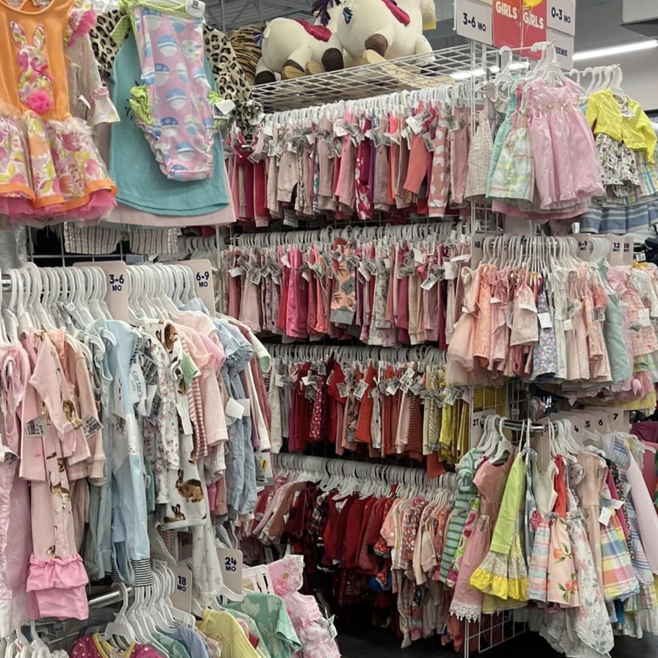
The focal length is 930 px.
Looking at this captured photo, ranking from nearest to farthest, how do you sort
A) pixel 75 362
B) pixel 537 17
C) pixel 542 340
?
pixel 75 362
pixel 542 340
pixel 537 17

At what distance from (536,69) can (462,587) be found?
2.16 metres

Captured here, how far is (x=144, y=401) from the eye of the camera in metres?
2.20

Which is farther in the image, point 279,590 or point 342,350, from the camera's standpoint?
point 342,350

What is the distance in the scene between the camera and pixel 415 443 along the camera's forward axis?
4.23 meters

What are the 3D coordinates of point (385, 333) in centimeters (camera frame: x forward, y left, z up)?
(431, -26, -2)

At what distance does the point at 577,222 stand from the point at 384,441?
4.42 ft

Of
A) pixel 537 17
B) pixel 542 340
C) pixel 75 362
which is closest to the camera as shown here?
pixel 75 362

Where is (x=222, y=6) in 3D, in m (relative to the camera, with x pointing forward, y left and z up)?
(12.07, 1.37, 4.15)

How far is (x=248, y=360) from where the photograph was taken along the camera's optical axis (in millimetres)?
2442

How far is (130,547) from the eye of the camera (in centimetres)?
216

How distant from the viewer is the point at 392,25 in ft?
15.7

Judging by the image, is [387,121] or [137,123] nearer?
[137,123]

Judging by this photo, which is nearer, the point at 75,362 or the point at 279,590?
the point at 75,362

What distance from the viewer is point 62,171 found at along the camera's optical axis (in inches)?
84.6

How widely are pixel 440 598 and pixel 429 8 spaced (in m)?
3.24

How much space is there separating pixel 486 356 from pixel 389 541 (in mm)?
990

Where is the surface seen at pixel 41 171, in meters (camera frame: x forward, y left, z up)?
(2.09, 0.64, 0.35)

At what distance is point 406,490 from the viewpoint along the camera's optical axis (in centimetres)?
434

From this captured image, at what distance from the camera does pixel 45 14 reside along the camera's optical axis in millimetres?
2187

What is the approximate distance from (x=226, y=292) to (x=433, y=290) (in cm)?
121

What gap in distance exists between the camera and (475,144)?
383 centimetres

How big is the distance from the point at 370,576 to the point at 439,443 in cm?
74
